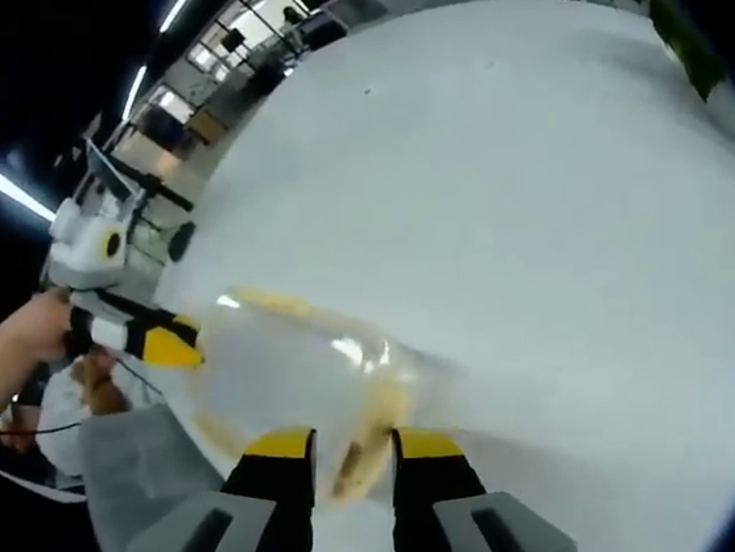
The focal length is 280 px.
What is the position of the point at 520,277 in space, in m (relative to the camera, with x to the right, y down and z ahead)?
(0.109, 0.000, 0.179)

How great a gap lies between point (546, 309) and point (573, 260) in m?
0.04

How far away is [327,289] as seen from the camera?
0.26m

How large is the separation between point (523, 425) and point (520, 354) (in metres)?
0.05

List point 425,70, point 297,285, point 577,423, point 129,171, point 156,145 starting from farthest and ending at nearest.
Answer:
1. point 156,145
2. point 129,171
3. point 425,70
4. point 297,285
5. point 577,423

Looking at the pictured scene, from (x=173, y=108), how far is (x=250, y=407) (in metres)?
5.80

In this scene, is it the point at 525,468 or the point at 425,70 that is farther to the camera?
the point at 425,70

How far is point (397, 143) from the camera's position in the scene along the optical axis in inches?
12.09

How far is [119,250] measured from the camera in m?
0.19

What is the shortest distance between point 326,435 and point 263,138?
2.050 ft

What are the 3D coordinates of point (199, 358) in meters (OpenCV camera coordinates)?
(-0.128, 0.062, 0.179)

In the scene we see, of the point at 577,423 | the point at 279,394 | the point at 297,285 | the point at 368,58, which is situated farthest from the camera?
the point at 368,58

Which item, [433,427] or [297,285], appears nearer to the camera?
[433,427]

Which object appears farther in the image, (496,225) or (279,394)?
(279,394)

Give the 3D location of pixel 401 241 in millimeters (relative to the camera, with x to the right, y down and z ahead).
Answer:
(30, -31, 244)

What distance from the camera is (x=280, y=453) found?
2.92 inches

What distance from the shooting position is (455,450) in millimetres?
80

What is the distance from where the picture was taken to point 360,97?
41.5 cm

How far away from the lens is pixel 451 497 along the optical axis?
0.06 meters

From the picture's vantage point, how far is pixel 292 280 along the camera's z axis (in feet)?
0.97

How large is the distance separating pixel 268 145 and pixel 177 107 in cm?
532.2

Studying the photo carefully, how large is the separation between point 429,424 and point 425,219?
6.56 inches

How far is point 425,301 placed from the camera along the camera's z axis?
0.686 feet
